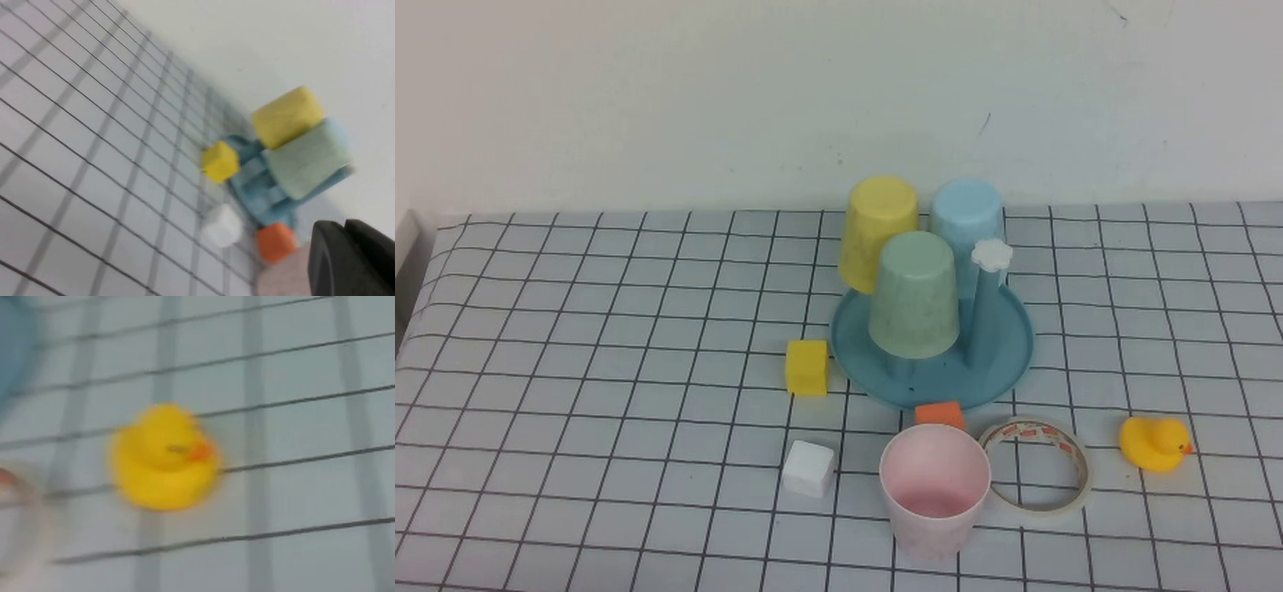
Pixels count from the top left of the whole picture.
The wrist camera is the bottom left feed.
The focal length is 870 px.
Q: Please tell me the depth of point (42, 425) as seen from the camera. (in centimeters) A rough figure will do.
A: Approximately 46 cm.
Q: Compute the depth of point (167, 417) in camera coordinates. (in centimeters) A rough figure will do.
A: Approximately 38 cm.
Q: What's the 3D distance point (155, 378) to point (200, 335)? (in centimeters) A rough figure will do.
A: Approximately 4 cm.
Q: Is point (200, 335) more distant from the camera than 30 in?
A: No.
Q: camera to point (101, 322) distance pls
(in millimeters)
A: Approximately 513 mm.
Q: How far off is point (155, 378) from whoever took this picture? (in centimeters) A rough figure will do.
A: Approximately 46 cm.
